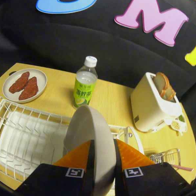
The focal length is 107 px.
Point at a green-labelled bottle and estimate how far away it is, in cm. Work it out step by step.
Location: (85, 83)
Endpoints: (75, 80), (96, 84)
Apparent span = √((96 − 75)² + (84 − 80)²) = 21 px
Physical span ≈ 5.4 cm
Distance = focal length × physical span / apparent span = 107 × 5.4 / 21 = 27.5 cm
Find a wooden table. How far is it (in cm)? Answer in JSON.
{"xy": [112, 99], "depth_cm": 44.2}
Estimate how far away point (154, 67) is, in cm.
55.0
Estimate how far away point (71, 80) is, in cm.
43.9
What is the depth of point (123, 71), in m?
0.57
